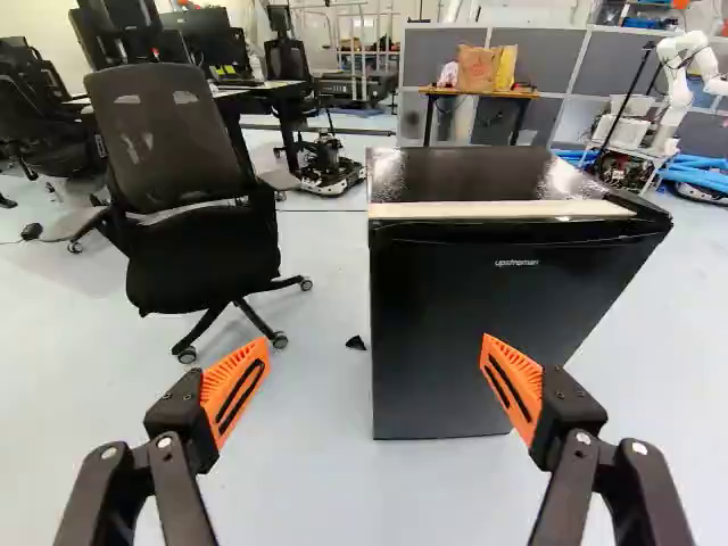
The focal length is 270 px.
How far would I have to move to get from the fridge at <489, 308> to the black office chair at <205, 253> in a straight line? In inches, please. about 34.3 in
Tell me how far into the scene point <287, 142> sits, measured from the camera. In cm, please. about 237.8 cm
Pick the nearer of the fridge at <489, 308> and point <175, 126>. the fridge at <489, 308>
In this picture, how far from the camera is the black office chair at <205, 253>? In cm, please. about 88.6 cm
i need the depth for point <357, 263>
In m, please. about 1.660 m
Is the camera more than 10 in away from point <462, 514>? yes
